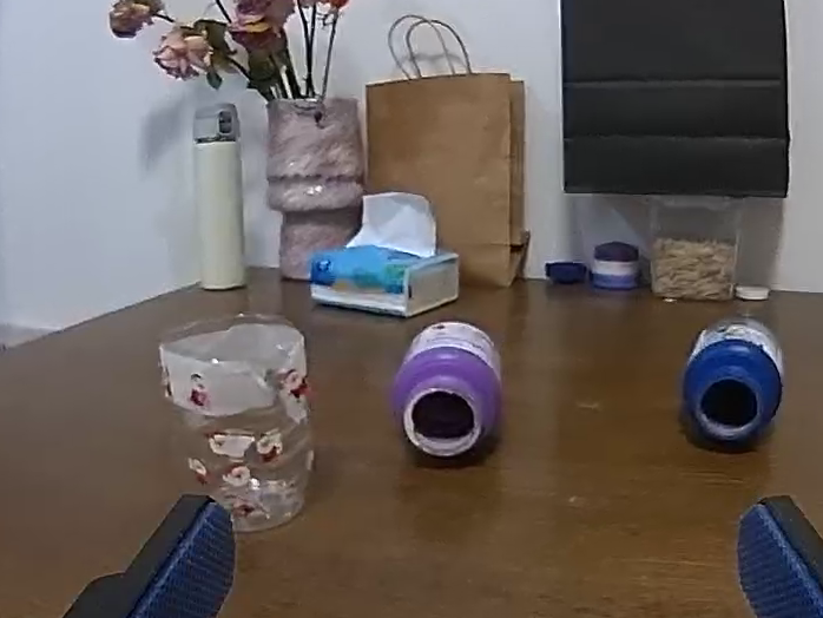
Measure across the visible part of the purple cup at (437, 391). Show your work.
True span: about 6.1 cm
Edges: (390, 391), (501, 391)
Span in the image = 501 - 390 = 111 px
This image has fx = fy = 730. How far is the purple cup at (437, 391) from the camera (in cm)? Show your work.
Depth = focal length * true span / span in the image = 730 * 6.1 / 111 = 40.1 cm
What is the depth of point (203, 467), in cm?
31.1
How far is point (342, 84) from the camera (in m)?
0.969
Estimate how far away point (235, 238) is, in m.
0.882
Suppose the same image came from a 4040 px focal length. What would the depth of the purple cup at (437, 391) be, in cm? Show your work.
Depth = focal length * true span / span in the image = 4040 * 6.1 / 111 = 222.0 cm
